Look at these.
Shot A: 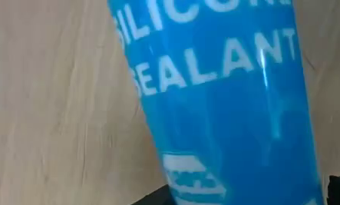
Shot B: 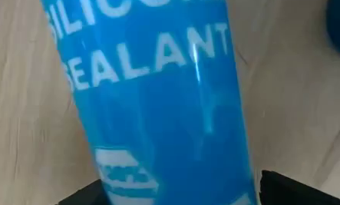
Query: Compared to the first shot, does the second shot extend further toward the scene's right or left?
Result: right
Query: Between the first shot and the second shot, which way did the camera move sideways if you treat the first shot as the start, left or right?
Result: right
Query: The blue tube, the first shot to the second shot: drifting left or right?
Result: left
